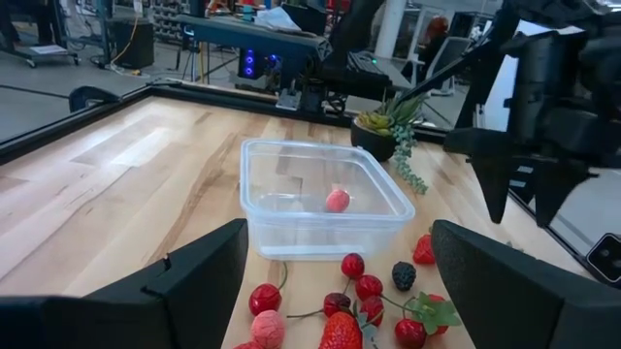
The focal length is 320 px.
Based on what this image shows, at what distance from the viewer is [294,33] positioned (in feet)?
3.674

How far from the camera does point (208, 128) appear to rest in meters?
0.594

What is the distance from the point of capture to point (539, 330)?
0.063m

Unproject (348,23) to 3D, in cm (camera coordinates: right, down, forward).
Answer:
(6.7, -28.9, 58.6)

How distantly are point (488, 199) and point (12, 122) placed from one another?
2.701m

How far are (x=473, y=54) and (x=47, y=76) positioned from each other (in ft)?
11.792

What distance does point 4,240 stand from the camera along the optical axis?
27.4cm

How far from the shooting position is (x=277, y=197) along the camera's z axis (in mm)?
419

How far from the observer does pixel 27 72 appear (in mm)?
2842

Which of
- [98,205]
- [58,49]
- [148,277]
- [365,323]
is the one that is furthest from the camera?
[58,49]

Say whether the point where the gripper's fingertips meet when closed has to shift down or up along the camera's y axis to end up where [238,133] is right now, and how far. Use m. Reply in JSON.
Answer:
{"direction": "up", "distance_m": 0.104}

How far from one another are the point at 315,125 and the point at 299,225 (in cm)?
45.7

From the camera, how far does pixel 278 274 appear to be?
29.6 centimetres

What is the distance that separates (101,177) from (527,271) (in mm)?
445

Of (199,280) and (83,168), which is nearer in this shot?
(199,280)

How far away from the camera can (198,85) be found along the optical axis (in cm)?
78.0

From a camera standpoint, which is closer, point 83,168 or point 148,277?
point 148,277

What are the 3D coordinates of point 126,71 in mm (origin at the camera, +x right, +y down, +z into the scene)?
(-2036, -1162, 3397)

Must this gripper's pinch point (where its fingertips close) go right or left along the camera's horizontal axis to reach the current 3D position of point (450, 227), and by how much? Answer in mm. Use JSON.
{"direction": "right", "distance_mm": 32}

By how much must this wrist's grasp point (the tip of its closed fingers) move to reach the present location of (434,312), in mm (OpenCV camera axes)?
(85, 87, 136)

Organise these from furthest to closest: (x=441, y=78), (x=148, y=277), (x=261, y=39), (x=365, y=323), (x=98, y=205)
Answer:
(x=261, y=39)
(x=441, y=78)
(x=98, y=205)
(x=365, y=323)
(x=148, y=277)

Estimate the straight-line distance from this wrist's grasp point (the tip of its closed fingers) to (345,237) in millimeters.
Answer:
217

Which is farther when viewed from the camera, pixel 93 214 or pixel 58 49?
pixel 58 49

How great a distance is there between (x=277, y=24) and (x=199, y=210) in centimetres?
96.6

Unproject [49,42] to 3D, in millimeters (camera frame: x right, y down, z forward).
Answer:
(-2758, -1416, 3246)

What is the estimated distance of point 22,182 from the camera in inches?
13.87

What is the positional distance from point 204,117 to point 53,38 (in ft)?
12.535
